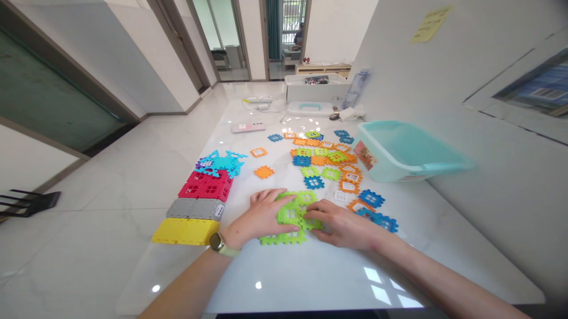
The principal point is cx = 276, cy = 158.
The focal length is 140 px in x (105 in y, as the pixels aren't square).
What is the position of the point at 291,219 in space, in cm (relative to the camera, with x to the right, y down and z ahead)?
(3.4, 18.7, 31.9)

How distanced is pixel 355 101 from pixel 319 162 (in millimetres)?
510

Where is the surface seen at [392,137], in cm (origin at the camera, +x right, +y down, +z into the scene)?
(37.7, -9.0, 44.6)

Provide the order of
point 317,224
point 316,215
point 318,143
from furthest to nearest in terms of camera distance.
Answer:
point 318,143 → point 317,224 → point 316,215

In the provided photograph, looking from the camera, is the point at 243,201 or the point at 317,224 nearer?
the point at 317,224

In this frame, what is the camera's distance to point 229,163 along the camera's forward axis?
15.51 inches

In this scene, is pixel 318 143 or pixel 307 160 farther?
pixel 318 143

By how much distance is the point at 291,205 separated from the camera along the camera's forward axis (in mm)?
344

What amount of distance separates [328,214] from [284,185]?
0.16 metres

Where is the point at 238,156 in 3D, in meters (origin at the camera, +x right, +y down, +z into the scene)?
(-0.117, -0.010, 0.422)

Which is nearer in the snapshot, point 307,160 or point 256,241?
point 256,241

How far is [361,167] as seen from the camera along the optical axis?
1.420 ft

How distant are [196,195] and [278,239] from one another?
230 millimetres

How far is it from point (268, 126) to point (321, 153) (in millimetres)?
299

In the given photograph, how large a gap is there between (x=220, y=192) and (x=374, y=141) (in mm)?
428

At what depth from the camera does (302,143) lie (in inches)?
21.14

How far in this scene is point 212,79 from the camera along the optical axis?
3.20 meters

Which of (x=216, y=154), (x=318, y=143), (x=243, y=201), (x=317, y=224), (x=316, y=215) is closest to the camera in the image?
(x=316, y=215)

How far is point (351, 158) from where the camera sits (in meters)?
0.46

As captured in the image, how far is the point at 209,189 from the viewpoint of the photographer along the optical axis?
0.34 meters

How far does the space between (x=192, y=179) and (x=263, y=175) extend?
191 mm

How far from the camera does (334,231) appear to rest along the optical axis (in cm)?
25.7

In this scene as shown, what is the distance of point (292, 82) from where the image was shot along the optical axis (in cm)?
85.9
